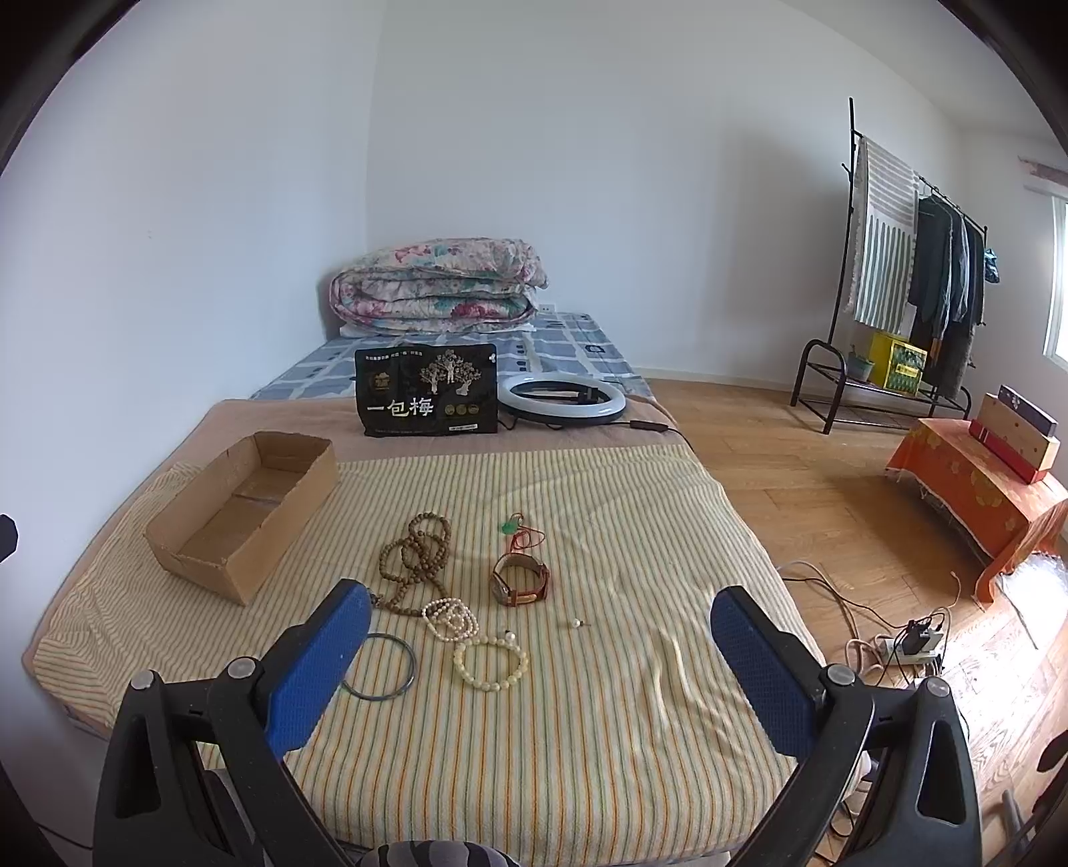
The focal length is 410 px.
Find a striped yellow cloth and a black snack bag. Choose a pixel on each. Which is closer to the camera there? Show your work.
Striped yellow cloth: at (628, 751), depth ≈ 25.2 cm
Black snack bag: at (413, 389), depth ≈ 63.9 cm
Depths: 25.2 < 63.9
Closer to the camera: striped yellow cloth
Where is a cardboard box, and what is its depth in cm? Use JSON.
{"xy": [227, 528], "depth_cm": 42.0}
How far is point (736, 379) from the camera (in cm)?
200.6
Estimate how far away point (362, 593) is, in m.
0.10
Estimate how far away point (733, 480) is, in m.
1.21
